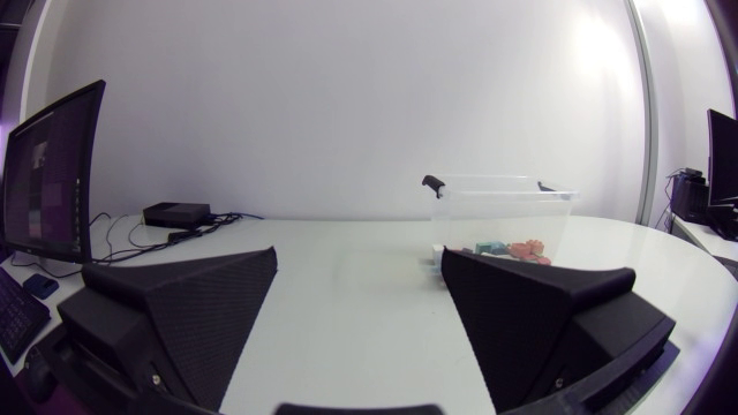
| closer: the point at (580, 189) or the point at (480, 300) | the point at (480, 300) |
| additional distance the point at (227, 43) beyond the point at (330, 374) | 47.3 cm |
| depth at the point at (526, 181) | 51.5 cm |
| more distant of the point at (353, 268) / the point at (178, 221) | the point at (178, 221) |
